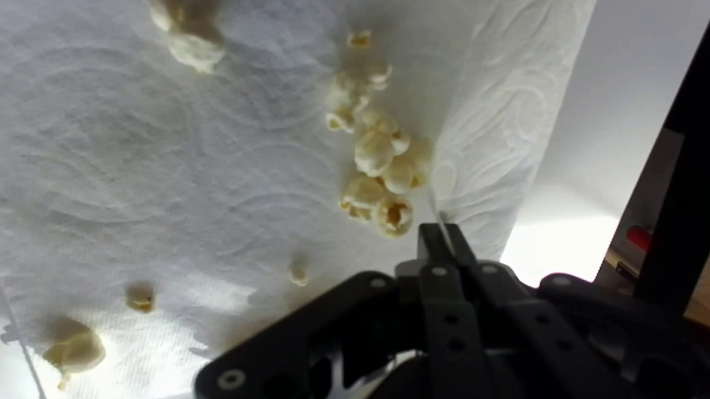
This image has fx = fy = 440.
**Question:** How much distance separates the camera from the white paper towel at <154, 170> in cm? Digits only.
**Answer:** 14.7

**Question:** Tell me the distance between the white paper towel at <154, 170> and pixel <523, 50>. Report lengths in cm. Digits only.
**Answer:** 13.9

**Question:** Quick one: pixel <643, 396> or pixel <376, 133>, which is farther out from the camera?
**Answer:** pixel <376, 133>

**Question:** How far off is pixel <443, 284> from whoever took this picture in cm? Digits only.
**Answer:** 12.0

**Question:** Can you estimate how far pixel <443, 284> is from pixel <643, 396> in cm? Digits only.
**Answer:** 5.5

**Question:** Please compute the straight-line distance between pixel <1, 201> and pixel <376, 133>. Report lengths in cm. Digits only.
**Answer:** 12.3

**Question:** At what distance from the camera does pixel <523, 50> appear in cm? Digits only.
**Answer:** 16.4

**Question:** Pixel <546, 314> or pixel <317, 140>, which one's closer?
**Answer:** pixel <546, 314>

